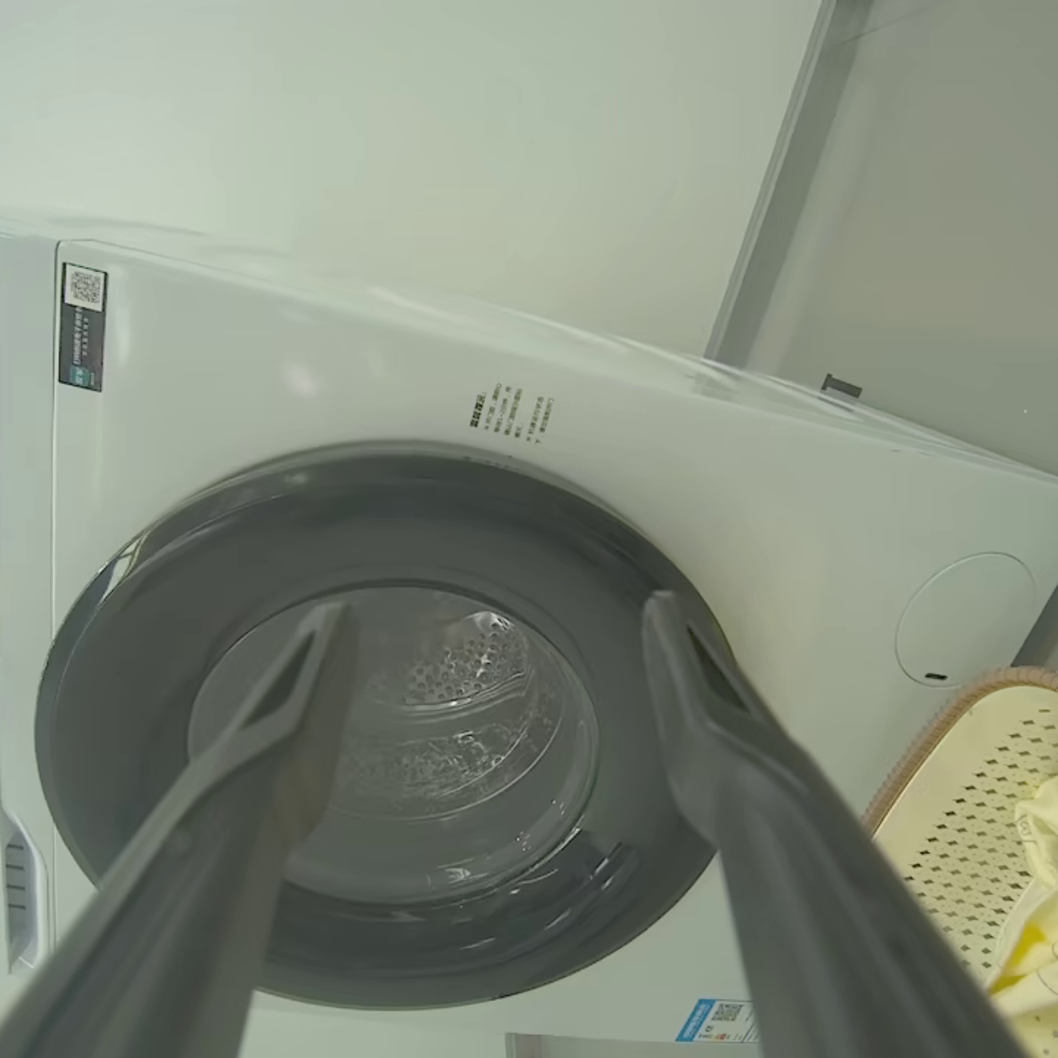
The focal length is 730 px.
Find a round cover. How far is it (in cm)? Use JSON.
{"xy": [963, 617], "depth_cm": 52.1}
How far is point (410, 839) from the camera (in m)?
0.599
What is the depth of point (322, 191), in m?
0.968
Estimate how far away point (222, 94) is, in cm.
92.1
